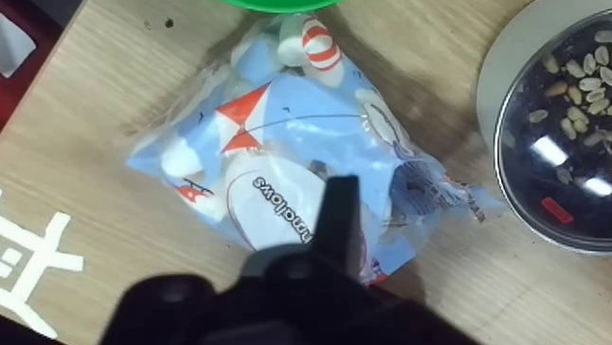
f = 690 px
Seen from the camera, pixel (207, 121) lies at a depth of 44 centimetres.
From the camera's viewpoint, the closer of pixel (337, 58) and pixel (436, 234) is pixel (337, 58).
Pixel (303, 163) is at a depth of 44 centimetres.
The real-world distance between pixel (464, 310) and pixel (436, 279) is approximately 4 centimetres.
